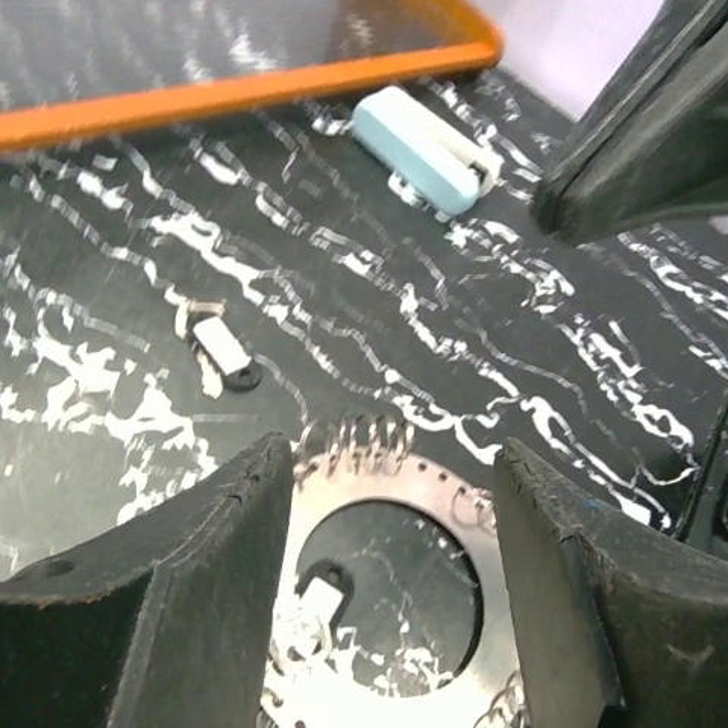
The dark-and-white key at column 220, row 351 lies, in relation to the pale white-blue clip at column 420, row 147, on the left side of it in the image.
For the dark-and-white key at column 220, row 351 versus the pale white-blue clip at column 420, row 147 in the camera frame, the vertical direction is down.
